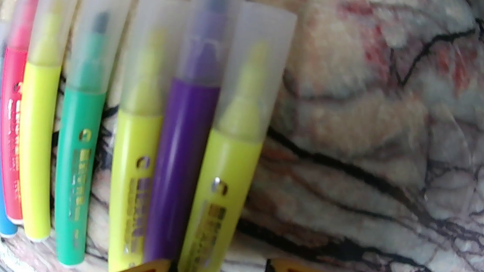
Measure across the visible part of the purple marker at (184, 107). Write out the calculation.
Physical span ~ 1.4 cm
Edge pixels: (167, 103), (213, 115)
Apparent span = sqrt((213 - 167)**2 + (115 - 103)**2) = 48 px
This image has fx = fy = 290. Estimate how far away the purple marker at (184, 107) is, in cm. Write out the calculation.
Depth = focal length * physical span / apparent span = 290 * 1.4 / 48 = 8.5 cm
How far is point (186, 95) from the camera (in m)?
0.079
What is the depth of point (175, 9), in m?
0.082
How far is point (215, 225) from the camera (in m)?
0.084
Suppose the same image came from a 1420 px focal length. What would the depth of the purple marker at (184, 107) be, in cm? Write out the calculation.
Depth = focal length * physical span / apparent span = 1420 * 1.4 / 48 = 41.4 cm
